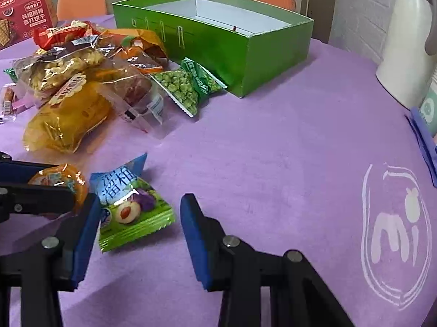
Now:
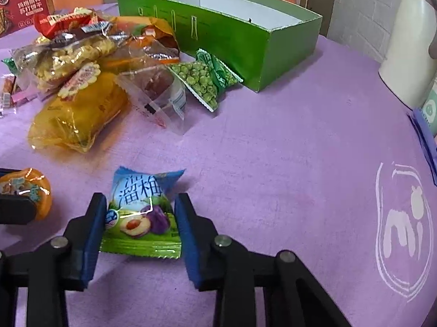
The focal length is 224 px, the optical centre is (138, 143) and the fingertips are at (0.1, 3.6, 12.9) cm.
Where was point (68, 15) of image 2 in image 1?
[64, 28]
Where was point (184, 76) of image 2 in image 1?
[166, 83]
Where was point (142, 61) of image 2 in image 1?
[125, 71]
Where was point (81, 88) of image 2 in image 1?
[68, 96]
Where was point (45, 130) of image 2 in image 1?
[37, 134]
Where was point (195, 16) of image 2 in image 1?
[181, 26]
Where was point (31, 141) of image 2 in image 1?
[26, 144]
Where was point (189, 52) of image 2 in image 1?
[178, 61]
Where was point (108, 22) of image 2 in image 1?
[97, 35]
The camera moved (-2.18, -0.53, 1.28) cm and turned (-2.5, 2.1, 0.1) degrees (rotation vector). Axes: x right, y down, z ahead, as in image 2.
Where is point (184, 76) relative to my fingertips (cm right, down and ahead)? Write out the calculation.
Same point in image 1: (166, 83)
Lens distortion: small
Without the rotation = (166, 83) rotated by (2.5, -2.1, -0.1) degrees = (158, 73)
Disparity in x = 158 − 184 = -26 px
Pixels from centre = 158 − 138 = 20 px
Depth = (focal length × move right − pixels from centre × move ahead) / disparity = (224 × (-2.18) − 20 × 1.28) / (-26) = (-488.32 − 25.6) / (-26) = -513.92 / (-26) = 19.8 cm
Right of the camera ≈ 4.2 cm
Down from the camera ≈ -6.2 cm
Offset = (right, down, depth) − fingertips = (4.2, -6.2, 19.8) − (0.1, 3.6, 12.9) = (4.1, -9.8, 6.9) cm
If I closed now, would that point be between the fingertips? no
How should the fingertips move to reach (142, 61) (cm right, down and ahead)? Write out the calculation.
Same point in image 1: (125, 71)
Lens distortion: small
Without the rotation = (125, 71) rotated by (2.5, -2.1, -0.1) degrees = (116, 60)
Disparity in x = 116 − 142 = -26 px
Pixels from centre = 116 − 138 = -22 px
Depth = (focal length × move right − pixels from centre × move ahead) / disparity = (224 × (-2.18) − (-22) × 1.28) / (-26) = (-488.32 − (-28.16)) / (-26) = -460.16 / (-26) = 17.7 cm
Right of the camera ≈ 0.3 cm
Down from the camera ≈ -6.7 cm
Offset = (right, down, depth) − fingertips = (0.3, -6.7, 17.7) − (0.1, 3.6, 12.9) = (0.2, -10.3, 4.8) cm
If I closed now, would that point be between the fingertips? no
